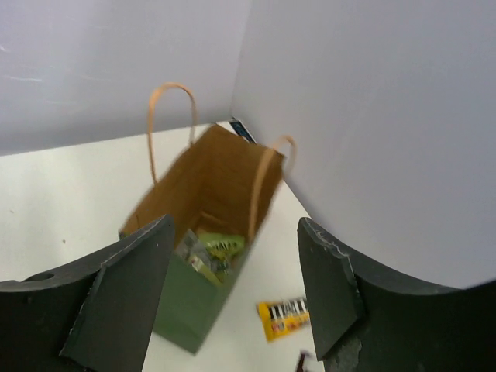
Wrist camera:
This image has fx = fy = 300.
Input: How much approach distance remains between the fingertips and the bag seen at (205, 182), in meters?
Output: 0.249 meters
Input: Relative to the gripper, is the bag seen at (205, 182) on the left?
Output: yes
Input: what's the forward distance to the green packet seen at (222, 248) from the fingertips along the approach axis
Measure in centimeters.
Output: 20.0 centimeters
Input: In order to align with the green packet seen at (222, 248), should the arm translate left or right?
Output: left
